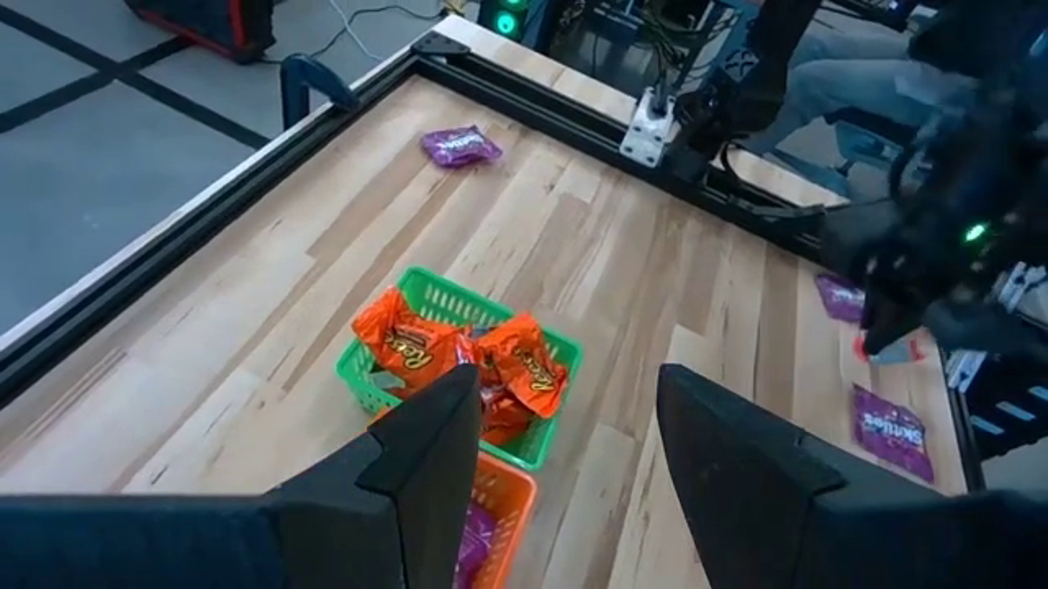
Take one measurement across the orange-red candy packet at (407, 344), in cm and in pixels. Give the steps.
Physical size ≈ 4.8 cm
Edges: (382, 367), (434, 322)
Size in the image = sqrt((434 - 382)^2 + (367 - 322)^2) = 69 px
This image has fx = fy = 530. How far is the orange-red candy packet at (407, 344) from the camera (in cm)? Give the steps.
Depth = focal length * physical size / size in the image = 530 * 4.8 / 69 = 36.9 cm
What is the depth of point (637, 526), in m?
0.400
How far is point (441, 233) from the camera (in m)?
0.526
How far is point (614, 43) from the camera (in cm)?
242.7
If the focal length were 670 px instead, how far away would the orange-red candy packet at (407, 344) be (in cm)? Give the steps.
Depth = focal length * physical size / size in the image = 670 * 4.8 / 69 = 46.6 cm
